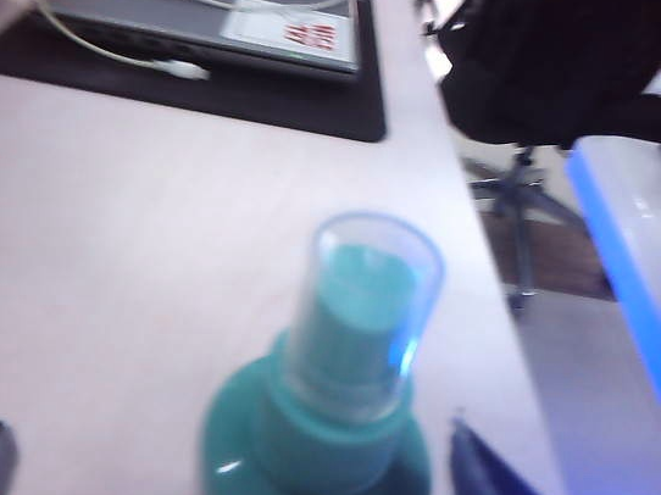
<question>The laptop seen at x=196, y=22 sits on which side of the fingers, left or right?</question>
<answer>Left</answer>
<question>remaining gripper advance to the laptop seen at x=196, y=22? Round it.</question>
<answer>33cm</answer>
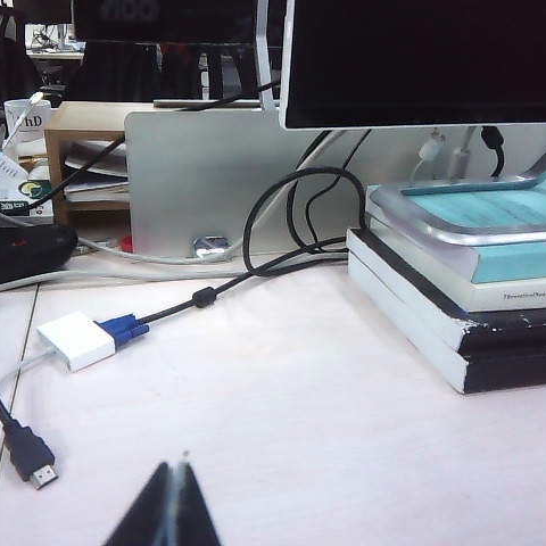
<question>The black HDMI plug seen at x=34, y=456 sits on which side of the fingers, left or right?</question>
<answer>Left</answer>
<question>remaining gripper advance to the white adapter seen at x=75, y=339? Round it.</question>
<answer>28cm</answer>
